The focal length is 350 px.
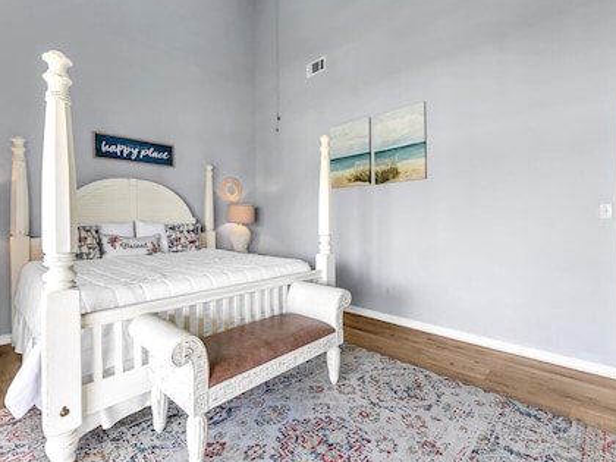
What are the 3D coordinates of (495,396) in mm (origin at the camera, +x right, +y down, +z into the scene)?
(1145, 1020, 2035)

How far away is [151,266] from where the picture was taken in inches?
103

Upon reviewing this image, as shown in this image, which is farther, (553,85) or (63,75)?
(553,85)

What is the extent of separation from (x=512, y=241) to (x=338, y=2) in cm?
328

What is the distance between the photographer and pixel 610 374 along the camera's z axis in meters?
2.27

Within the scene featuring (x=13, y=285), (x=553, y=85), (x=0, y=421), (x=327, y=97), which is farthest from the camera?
(x=327, y=97)

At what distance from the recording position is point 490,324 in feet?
9.51

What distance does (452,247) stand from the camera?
3.16 meters

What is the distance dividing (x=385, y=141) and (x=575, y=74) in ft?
5.26

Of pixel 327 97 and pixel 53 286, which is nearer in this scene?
pixel 53 286

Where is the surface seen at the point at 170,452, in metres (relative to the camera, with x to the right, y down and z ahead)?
(-0.65, 1.05, 1.59)

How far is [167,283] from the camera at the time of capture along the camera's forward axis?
197cm

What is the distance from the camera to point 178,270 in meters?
2.33

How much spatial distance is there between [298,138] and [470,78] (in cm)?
217

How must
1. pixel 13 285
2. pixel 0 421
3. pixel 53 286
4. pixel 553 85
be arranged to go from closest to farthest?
pixel 53 286 < pixel 0 421 < pixel 553 85 < pixel 13 285

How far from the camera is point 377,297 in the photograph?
3771mm

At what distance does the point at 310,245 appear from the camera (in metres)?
4.50

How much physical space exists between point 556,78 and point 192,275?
2.90m

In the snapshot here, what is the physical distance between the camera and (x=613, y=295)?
7.56 ft

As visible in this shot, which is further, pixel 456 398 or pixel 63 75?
pixel 456 398

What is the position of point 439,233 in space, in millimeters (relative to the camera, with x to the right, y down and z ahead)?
(1231, 46, 3260)

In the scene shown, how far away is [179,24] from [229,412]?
4502mm

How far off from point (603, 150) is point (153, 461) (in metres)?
3.25
